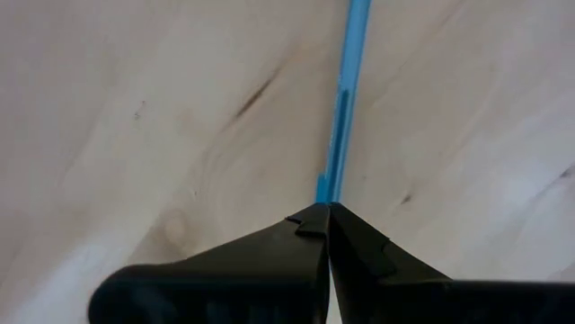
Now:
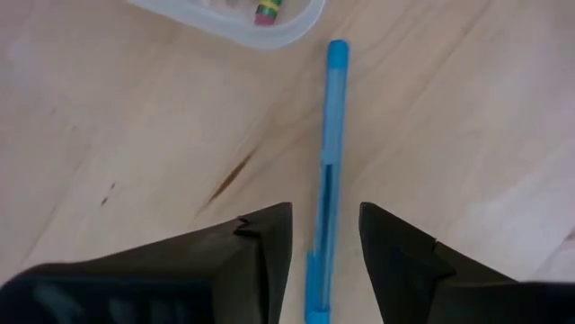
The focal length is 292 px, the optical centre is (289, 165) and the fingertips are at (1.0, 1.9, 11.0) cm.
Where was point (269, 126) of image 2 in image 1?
[293, 48]
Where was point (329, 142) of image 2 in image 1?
[347, 70]
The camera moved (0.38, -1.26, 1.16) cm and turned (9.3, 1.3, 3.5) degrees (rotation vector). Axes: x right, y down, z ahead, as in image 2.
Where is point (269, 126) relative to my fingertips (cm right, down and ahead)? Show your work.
Match in image 1: (293, 48)
Lens distortion: small
Corrected for the turn = (293, 48) rotated by (-9.3, -1.3, -3.5) degrees = (281, 100)
Disparity in y = 100 - 126 = -26 px
Pixels from centre = 100 - 165 = -65 px
Depth = (focal length * move down - pixels from centre * move ahead) / disparity = (292 * (-1.26) - (-65) * 1.16) / (-26) = (-367.92 - (-75.4)) / (-26) = -292.52 / (-26) = 11.3 cm
Right of the camera = (x - centre x) * depth / focal length = (269 - 289) * 11.3 / 292 = -0.8 cm
Down from the camera = (y - centre y) * depth / focal length = (126 - 165) * 11.3 / 292 = -1.5 cm
Offset = (right, down, depth) - fingertips = (-0.8, -1.5, 11.3) - (1.0, 1.9, 11.0) = (-1.8, -3.4, 0.3) cm
If I closed now, would that point be between the fingertips? no
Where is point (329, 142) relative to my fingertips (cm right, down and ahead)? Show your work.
Match in image 1: (347, 70)
Lens distortion: small
Corrected for the turn = (347, 70) rotated by (-9.3, -1.3, -3.5) degrees = (334, 117)
Disparity in y = 117 - 142 = -25 px
Pixels from centre = 117 - 165 = -48 px
Depth = (focal length * move down - pixels from centre * move ahead) / disparity = (292 * (-1.26) - (-48) * 1.16) / (-25) = (-367.92 - (-55.68)) / (-25) = -312.24 / (-25) = 12.5 cm
Right of the camera = (x - centre x) * depth / focal length = (329 - 289) * 12.5 / 292 = 1.7 cm
Down from the camera = (y - centre y) * depth / focal length = (142 - 165) * 12.5 / 292 = -1.0 cm
Offset = (right, down, depth) - fingertips = (1.7, -1.0, 12.5) - (1.0, 1.9, 11.0) = (0.7, -2.9, 1.5) cm
If I closed now, would that point be between the fingertips? no
